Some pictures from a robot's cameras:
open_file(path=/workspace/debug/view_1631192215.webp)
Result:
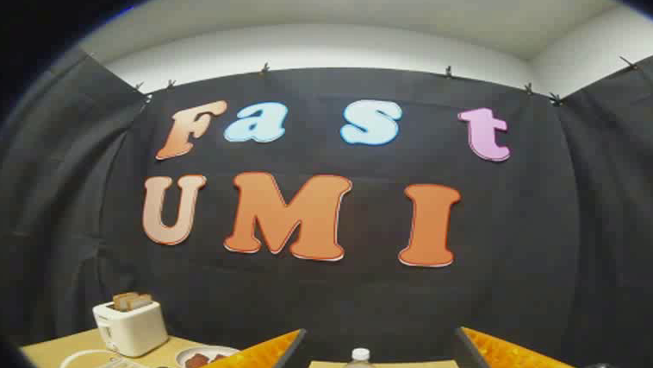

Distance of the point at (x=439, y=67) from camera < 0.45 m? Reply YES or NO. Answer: NO
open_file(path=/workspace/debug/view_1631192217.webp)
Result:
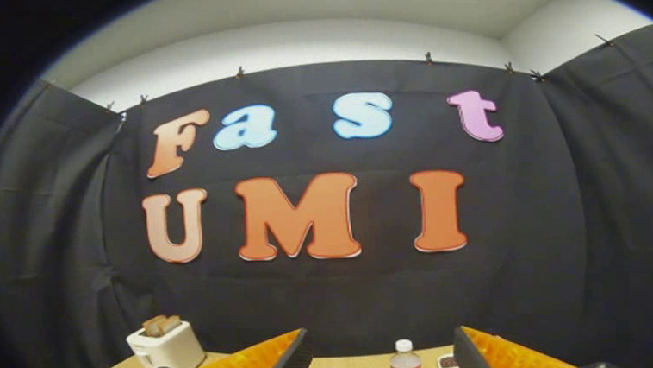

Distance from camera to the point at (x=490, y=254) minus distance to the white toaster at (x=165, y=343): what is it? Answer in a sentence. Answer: From the camera, the point at (x=490, y=254) is more distant than the white toaster at (x=165, y=343) by 0.153 m.
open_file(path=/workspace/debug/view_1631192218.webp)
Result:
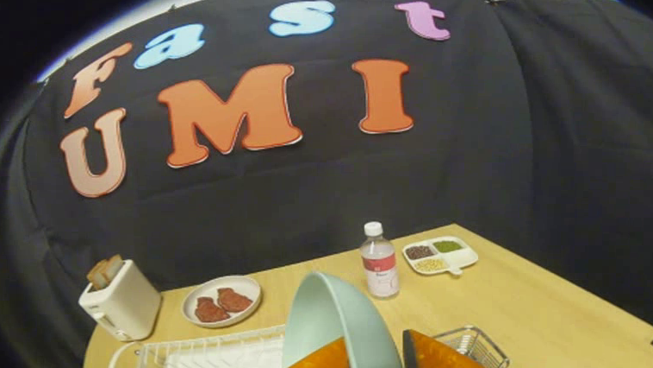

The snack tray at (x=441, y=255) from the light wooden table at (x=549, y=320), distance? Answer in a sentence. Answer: Going straight from the snack tray at (x=441, y=255) to the light wooden table at (x=549, y=320) covers 0.318 m.
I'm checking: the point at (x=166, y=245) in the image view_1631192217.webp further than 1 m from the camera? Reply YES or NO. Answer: NO
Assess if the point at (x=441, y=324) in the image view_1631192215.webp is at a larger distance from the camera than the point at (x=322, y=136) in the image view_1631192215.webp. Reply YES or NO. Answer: NO
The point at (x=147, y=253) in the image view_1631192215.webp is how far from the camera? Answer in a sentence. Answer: The point at (x=147, y=253) in the image view_1631192215.webp lies at roughly 0.742 m from the camera.
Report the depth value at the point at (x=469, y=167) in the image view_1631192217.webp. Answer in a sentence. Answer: The camera sees the point at (x=469, y=167) in the image view_1631192217.webp at a depth of 0.740 m.
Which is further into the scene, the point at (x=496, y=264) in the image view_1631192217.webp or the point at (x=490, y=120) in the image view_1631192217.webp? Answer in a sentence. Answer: Comparing the point at (x=496, y=264) in the image view_1631192217.webp with the point at (x=490, y=120) in the image view_1631192217.webp, the object at greater depth is the point at (x=490, y=120) in the image view_1631192217.webp.
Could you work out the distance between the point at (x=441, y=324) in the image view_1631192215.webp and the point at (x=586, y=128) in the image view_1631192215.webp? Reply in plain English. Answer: Straight-line distance, the point at (x=441, y=324) in the image view_1631192215.webp to the point at (x=586, y=128) in the image view_1631192215.webp: 0.905 m.
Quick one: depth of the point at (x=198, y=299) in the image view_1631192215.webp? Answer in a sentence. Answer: The estimated depth of the point at (x=198, y=299) in the image view_1631192215.webp from the camera is 0.680 m.
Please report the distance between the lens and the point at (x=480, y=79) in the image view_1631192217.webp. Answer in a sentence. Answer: In camera coordinates, the point at (x=480, y=79) in the image view_1631192217.webp has a depth of 0.820 m.
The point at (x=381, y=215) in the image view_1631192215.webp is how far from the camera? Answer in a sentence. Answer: Relative to the camera, the point at (x=381, y=215) in the image view_1631192215.webp sits at a depth of 0.718 m.
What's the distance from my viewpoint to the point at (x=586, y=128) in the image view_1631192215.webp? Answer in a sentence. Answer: The point at (x=586, y=128) in the image view_1631192215.webp has a depth from the camera of 0.614 m.
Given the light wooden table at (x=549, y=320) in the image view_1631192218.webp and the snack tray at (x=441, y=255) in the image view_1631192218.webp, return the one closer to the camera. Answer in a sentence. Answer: Between the light wooden table at (x=549, y=320) in the image view_1631192218.webp and the snack tray at (x=441, y=255) in the image view_1631192218.webp, the one that comes first in depth is the light wooden table.
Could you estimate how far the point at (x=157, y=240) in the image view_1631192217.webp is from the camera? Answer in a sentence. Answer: The camera is separated from the point at (x=157, y=240) in the image view_1631192217.webp by 0.766 m.
